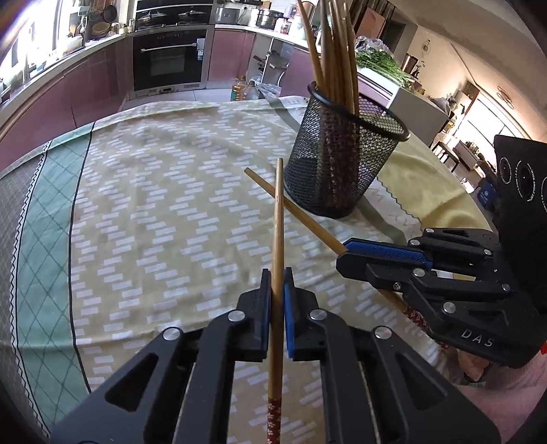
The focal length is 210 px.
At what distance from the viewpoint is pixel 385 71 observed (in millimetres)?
608

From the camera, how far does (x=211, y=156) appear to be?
7.80 inches

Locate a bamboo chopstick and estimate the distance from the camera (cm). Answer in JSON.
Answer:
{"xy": [279, 222], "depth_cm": 13.4}

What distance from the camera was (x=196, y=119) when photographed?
0.230 m

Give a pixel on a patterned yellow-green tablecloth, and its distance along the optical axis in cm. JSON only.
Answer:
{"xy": [154, 205], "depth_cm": 15.1}

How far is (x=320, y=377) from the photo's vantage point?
0.344ft

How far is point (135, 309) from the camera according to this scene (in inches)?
4.05

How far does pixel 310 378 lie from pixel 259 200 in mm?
143

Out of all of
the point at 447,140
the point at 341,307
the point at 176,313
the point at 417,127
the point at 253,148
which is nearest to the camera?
the point at 176,313

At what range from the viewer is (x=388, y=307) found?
14.4cm

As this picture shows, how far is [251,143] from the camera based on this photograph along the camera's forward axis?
225 mm

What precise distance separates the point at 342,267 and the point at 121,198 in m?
0.179

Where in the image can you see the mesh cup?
[342, 161]

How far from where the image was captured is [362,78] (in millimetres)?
664

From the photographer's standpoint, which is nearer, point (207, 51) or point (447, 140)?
point (207, 51)

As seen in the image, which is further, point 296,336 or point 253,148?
point 253,148

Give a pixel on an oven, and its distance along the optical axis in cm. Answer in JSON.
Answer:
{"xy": [168, 65], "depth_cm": 147.4}

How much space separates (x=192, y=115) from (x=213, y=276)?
209 mm

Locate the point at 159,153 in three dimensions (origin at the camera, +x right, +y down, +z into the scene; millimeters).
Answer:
(-119, -70, 185)

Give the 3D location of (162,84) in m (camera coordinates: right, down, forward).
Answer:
(-1.178, -1.425, 1.616)

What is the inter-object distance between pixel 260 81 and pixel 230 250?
5.995 feet
